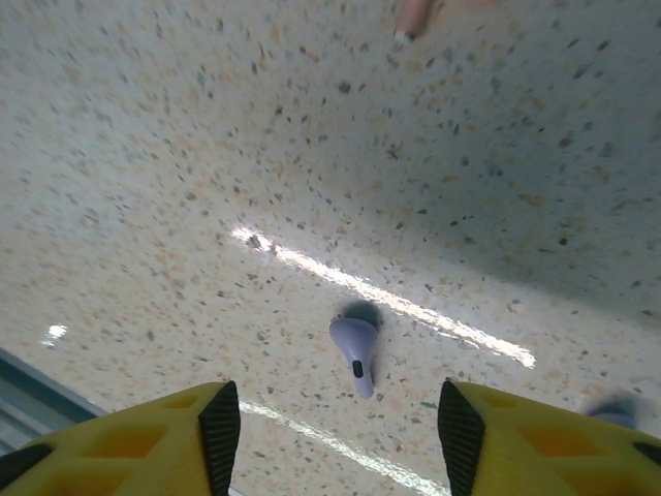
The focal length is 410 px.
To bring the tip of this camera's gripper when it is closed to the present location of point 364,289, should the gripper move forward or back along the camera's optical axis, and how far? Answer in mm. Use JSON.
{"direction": "forward", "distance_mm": 46}

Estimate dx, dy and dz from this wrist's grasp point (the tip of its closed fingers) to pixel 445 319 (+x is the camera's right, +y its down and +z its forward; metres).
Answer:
(0.036, -0.013, 0.039)

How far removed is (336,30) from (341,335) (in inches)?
3.69

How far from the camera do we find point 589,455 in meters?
0.06

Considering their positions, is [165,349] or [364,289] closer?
[364,289]

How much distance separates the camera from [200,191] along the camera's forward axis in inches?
5.87

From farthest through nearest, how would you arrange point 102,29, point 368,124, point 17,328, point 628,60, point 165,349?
point 17,328 > point 165,349 > point 102,29 > point 368,124 > point 628,60

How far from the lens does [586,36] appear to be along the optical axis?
9.7 centimetres

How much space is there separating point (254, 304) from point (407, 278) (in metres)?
0.06

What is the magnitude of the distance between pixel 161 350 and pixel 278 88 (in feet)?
0.42

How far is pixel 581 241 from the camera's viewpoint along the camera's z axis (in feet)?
0.36

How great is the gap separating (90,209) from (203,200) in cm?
6.0

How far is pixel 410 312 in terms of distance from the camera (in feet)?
0.44

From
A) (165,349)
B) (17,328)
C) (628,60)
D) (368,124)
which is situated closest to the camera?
(628,60)

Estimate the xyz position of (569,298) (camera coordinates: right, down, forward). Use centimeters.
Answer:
(6.9, 1.3, 11.6)

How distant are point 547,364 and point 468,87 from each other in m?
0.09

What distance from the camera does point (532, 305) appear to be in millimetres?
121

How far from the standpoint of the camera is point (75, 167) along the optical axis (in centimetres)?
16.7

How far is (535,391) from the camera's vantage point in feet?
0.42

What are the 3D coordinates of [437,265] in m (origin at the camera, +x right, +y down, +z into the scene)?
(0.033, 0.004, 0.127)

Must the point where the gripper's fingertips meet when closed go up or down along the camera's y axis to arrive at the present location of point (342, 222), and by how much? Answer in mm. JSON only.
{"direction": "up", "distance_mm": 44}

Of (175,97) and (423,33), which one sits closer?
(423,33)

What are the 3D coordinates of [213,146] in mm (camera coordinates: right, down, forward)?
(-42, -37, 142)

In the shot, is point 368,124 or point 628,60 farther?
point 368,124

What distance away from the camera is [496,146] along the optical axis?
0.364 feet

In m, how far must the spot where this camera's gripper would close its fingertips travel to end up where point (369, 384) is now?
0.05

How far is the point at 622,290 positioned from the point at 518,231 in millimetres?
32
